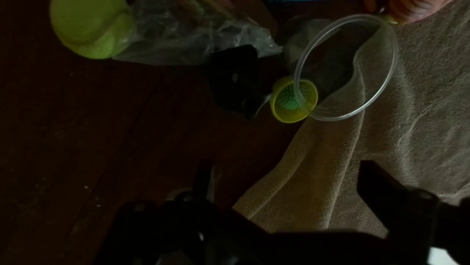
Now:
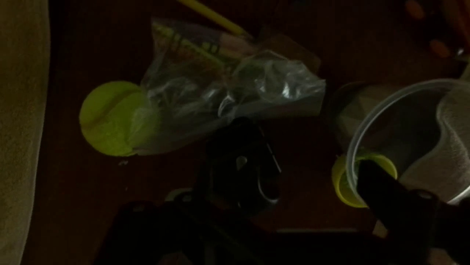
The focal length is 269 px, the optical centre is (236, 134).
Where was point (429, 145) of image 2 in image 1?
[342, 82]
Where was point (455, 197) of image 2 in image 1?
[356, 110]
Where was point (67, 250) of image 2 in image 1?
out of view
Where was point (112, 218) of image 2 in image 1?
[50, 110]
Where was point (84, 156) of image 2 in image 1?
[23, 34]
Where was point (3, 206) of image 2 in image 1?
out of view
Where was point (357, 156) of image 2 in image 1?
[293, 80]
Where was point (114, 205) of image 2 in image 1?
[54, 96]
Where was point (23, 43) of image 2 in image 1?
out of view
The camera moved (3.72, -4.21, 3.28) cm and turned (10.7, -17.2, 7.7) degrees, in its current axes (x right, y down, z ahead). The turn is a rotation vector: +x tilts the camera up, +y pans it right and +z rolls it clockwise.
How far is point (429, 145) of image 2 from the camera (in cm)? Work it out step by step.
Same point in image 1: (342, 82)
Lens distortion: small
Corrected for the turn = (342, 82) rotated by (-10.7, 17.2, -7.7) degrees = (440, 107)
Shift in y = 107 - 145 = -38 px
Pixels from centre = 107 - 134 = -27 px
Depth = (focal length · move down - pixels from centre · move ahead) / shift = (269 · (-4.21) - (-27) · 3.28) / (-38) = (-1132.49 - (-88.56)) / (-38) = -1043.93 / (-38) = 27.5 cm
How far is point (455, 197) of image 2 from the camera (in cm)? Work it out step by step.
Same point in image 1: (356, 110)
Lens distortion: small
Corrected for the turn = (356, 110) rotated by (-10.7, 17.2, -7.7) degrees = (469, 135)
Shift in y = 135 - 197 = -62 px
Pixels from centre = 135 - 134 = 1 px
Depth = (focal length · move down - pixels from centre · move ahead) / shift = (269 · (-4.21) - 1 · 3.28) / (-62) = (-1132.49 - 3.28) / (-62) = -1135.77 / (-62) = 18.3 cm
